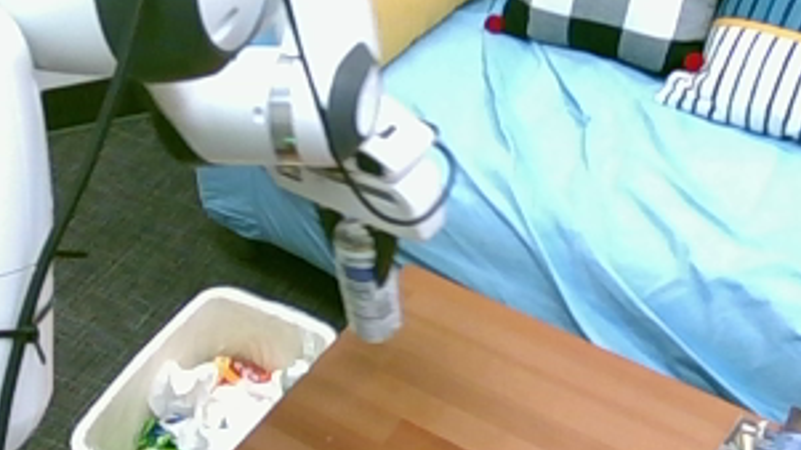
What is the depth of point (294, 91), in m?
0.822
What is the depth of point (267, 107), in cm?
82.8
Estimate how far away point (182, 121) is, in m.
0.827
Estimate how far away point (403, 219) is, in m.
0.990
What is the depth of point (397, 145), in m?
0.942
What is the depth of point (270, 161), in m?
0.862
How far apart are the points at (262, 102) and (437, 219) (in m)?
0.233
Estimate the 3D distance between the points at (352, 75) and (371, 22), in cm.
9.3
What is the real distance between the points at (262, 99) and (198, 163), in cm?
8.5
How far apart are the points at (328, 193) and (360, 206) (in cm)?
4.0
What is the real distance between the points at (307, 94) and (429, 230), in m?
0.216
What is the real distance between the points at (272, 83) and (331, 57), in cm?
5.0
